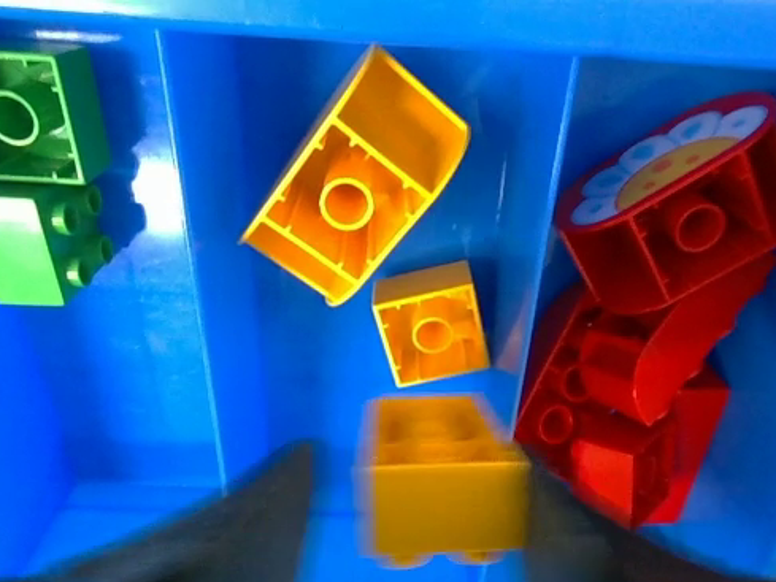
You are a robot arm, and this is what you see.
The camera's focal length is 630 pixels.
Looking at a see-through print of this image from the printed side, is the green lego at (19, 110) to the right or left of the yellow lego at (376, 159)?
Answer: Left
To crop the green lego at (19, 110) out of the photo while keeping the red lego at (700, 199), which edge should you trim from: top or bottom?
Answer: Top
If the camera photo were rotated 180 degrees, which side of the red lego at (700, 199) would the yellow lego at (376, 159) appear on: right or left?
Answer: Right
Which of the green lego at (19, 110) or the red lego at (700, 199) would a wiper moving downward from the image's top border reach sooner?
Answer: The green lego
Suppose the red lego at (700, 199) slid a tiny bit left within the picture. Would its on-screen distance from the green lego at (19, 110) grow?
Answer: No
